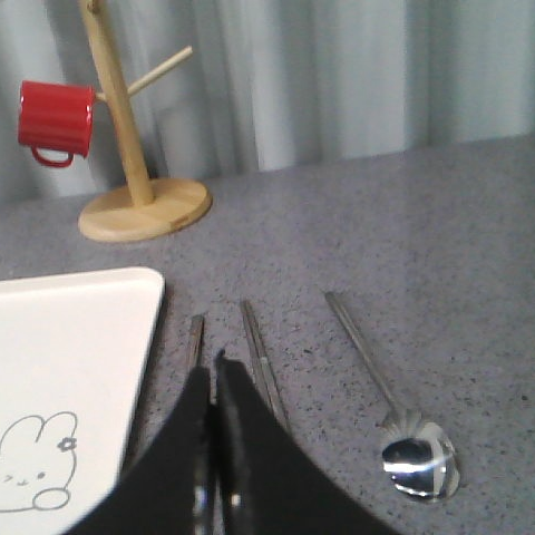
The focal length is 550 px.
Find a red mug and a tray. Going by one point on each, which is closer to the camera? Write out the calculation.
Red mug: at (56, 110), depth ≈ 51.6 cm
Tray: at (3, 431), depth ≈ 35.0 cm
Comparison: 35.0 < 51.6
Closer: tray
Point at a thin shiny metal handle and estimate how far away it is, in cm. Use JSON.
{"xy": [333, 300], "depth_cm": 41.2}
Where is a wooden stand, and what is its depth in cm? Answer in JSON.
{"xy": [147, 208], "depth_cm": 59.6}
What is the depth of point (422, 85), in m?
0.626
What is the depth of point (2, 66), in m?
0.655
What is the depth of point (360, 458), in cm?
29.2
